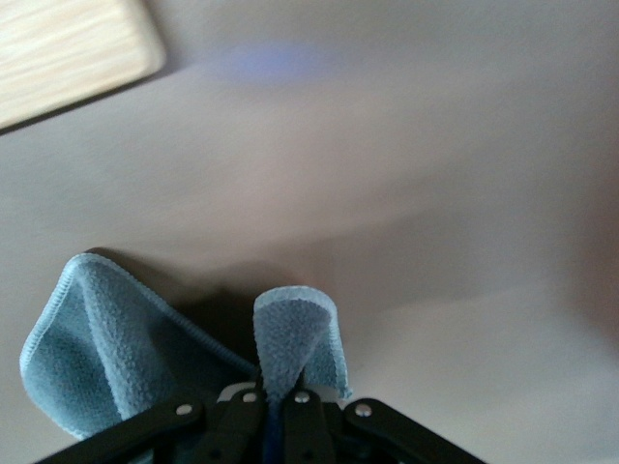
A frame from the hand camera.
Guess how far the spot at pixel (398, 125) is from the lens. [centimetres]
14.9 centimetres

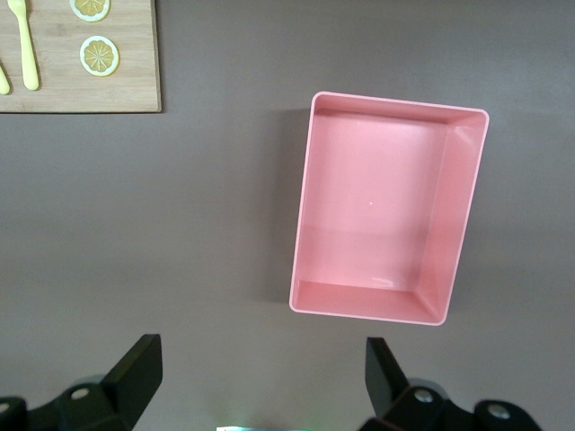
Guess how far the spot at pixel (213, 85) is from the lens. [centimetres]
56.1 centimetres

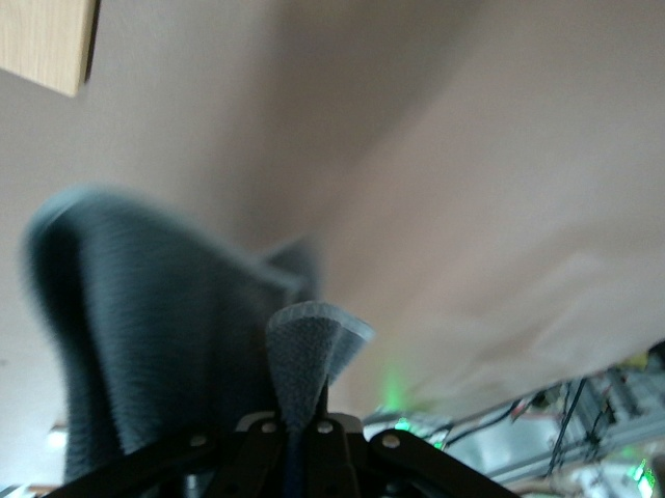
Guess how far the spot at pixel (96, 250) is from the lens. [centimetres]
17.6 centimetres

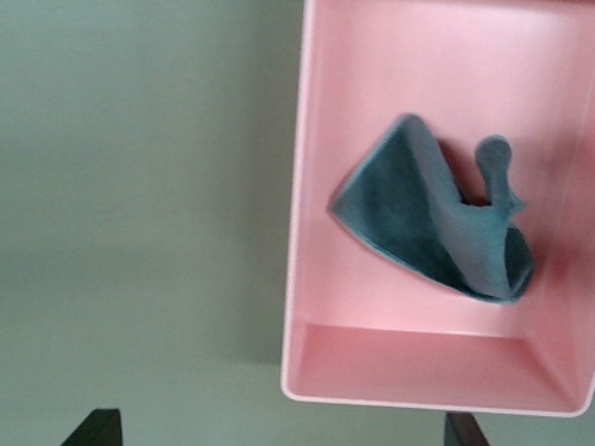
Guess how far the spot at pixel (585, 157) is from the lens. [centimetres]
43.4 centimetres

